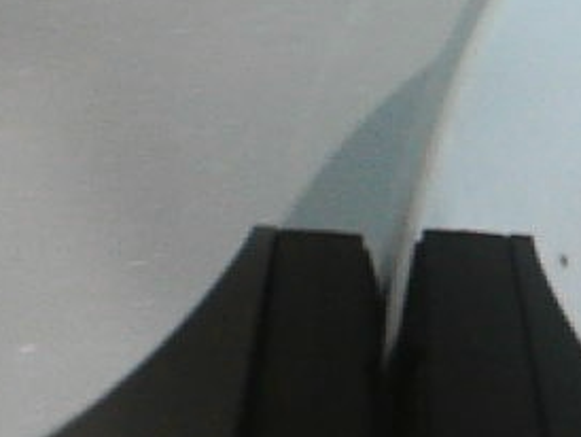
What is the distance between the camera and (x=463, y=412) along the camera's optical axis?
0.283 ft

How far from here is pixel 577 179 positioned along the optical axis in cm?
14.7

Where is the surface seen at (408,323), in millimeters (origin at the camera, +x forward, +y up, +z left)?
(102, -10, -11)

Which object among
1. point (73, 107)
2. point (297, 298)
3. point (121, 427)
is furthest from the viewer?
point (73, 107)

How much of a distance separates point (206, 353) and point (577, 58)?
0.251ft

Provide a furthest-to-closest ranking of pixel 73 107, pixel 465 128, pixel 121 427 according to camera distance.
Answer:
pixel 73 107 > pixel 465 128 > pixel 121 427

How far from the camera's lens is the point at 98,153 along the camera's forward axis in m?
0.181

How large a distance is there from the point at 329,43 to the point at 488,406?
111mm

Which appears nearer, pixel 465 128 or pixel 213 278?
pixel 465 128

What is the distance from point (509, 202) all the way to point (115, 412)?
0.075 metres

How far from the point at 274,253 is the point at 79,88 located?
7.9cm

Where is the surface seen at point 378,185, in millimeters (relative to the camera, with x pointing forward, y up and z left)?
(195, 6, -16)

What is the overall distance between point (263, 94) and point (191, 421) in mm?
109

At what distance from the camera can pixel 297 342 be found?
0.096m

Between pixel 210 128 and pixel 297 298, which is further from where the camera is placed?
pixel 210 128

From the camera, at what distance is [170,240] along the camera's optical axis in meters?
0.186

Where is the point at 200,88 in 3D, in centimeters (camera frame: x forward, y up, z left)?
(18.3, 2.3, 1.6)

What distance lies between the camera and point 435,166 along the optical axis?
13.9 cm

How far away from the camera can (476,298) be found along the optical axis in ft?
0.337

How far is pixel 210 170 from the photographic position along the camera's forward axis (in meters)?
0.186

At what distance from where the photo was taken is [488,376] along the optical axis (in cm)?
9.1

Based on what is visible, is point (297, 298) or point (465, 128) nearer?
point (297, 298)
